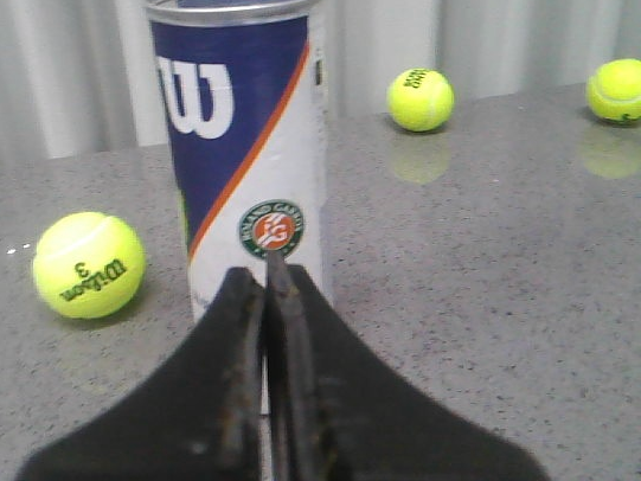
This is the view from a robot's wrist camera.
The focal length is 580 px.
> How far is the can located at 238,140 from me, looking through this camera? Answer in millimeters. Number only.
226
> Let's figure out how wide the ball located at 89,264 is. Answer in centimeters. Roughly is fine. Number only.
7
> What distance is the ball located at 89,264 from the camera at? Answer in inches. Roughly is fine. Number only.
14
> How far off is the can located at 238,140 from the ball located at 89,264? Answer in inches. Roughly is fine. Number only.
7
